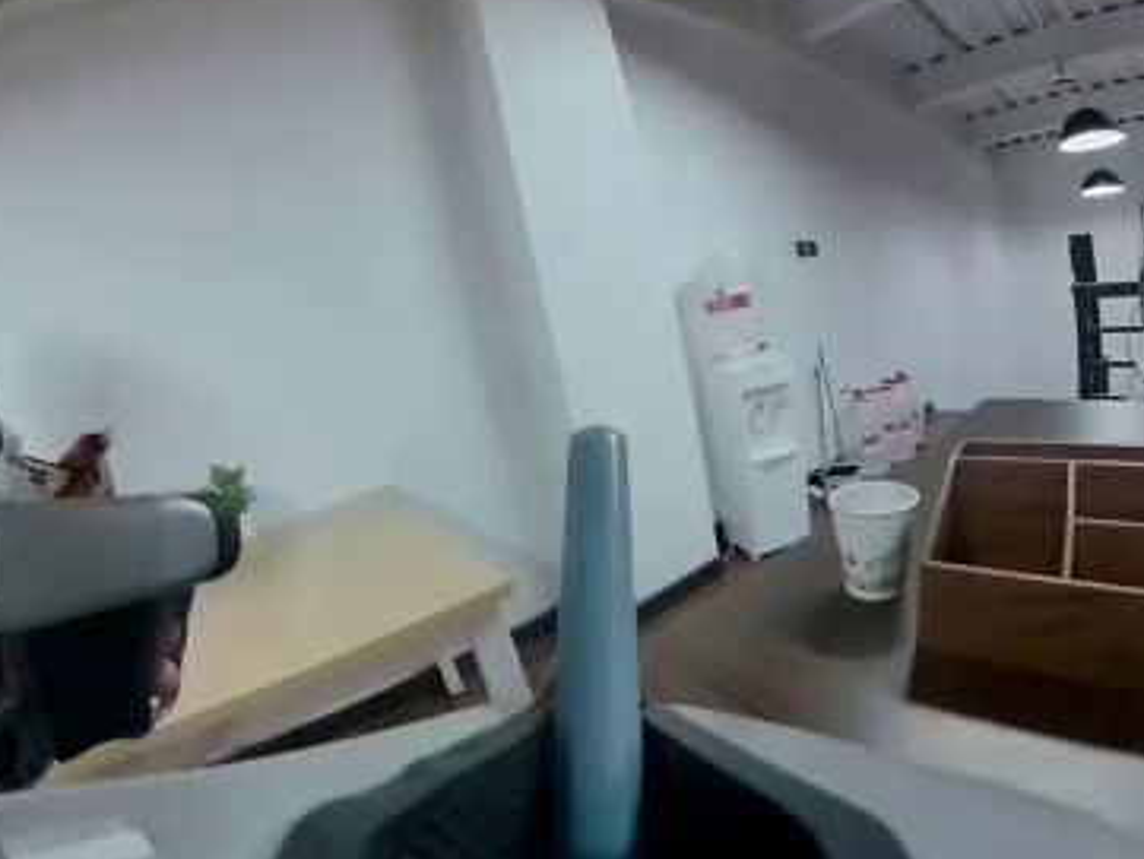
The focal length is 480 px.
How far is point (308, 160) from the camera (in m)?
1.115
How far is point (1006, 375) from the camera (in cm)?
387.6
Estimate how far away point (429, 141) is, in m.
1.285
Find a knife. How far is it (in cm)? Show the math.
Position in the image: (597, 622)
Endpoints: (556, 670), (638, 670)
Span in the image = 638 - 556 = 82 px
Actual span ~ 1.8 cm
Distance from the camera = focal length * actual span / span in the image = 480 * 1.8 / 82 = 10.5 cm
